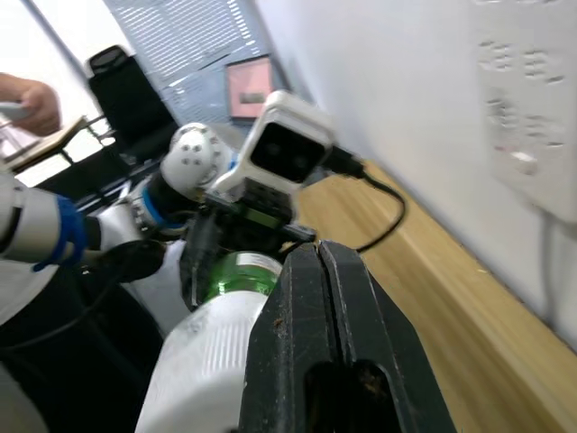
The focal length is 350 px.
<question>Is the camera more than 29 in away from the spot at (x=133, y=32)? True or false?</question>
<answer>True.</answer>
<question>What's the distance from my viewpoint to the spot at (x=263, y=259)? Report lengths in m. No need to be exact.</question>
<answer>0.19</answer>
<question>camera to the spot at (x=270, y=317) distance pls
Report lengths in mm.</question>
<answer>69</answer>
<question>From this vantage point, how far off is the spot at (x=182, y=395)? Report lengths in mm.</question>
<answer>92</answer>
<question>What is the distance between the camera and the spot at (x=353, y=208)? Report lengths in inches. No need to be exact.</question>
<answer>25</answer>
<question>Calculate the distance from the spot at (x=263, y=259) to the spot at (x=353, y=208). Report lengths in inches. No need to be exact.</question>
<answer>19</answer>
